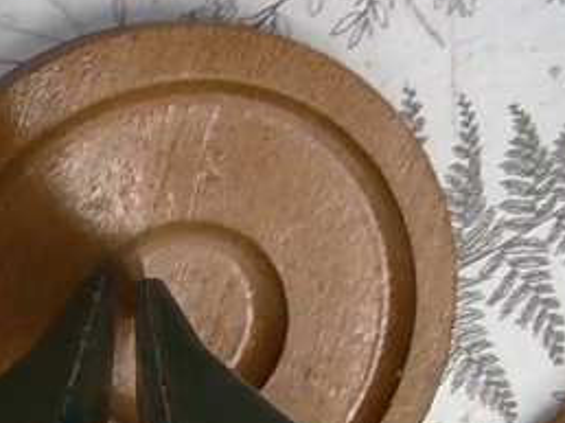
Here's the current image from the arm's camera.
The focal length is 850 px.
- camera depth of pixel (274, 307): 158 mm.
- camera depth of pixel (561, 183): 190 mm.
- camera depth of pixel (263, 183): 150 mm.
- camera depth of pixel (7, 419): 82 mm.
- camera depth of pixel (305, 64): 146 mm.
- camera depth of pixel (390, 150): 157 mm.
